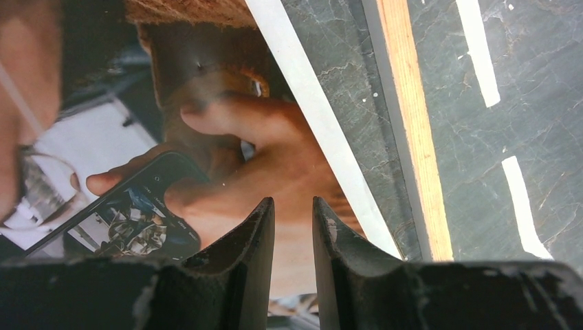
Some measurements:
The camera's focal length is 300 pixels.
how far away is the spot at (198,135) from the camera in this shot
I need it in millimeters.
Approximately 173mm.
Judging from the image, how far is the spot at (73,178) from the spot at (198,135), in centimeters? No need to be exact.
Approximately 8cm.
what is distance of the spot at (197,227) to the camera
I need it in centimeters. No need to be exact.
Approximately 20cm.
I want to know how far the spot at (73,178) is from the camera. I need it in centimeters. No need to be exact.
Approximately 17cm.
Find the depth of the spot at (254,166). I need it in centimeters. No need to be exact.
Approximately 18cm.
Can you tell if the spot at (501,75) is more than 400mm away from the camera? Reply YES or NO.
NO.
